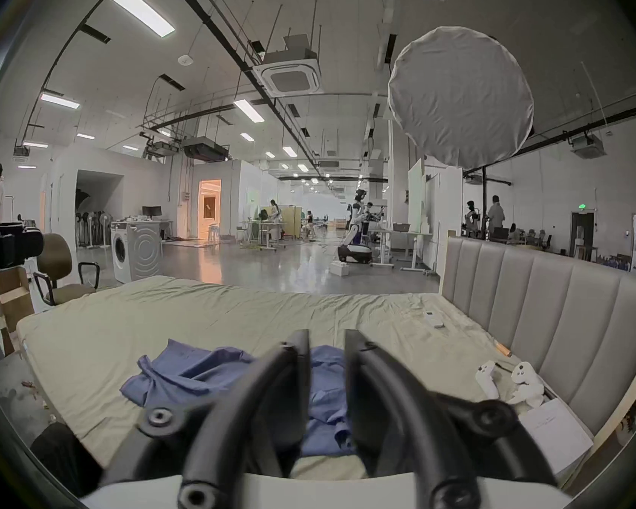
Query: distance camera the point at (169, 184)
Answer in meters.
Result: 6.41 m, roughly.
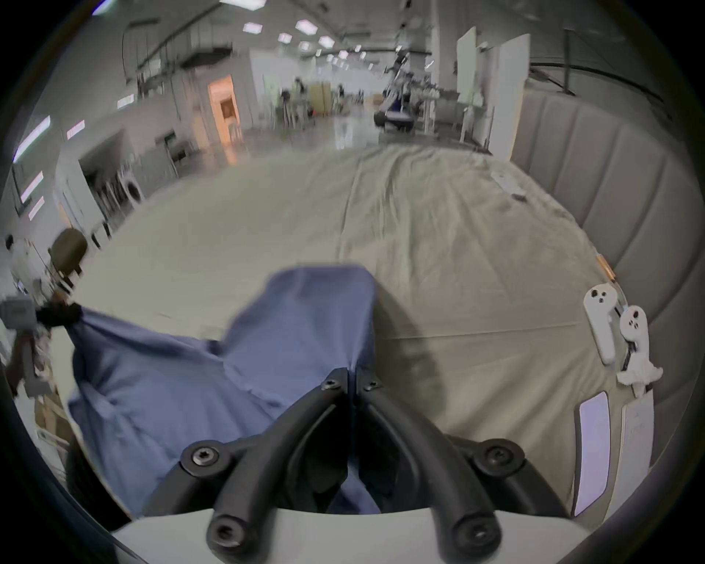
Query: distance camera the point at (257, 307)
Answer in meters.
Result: 0.22 m, roughly.
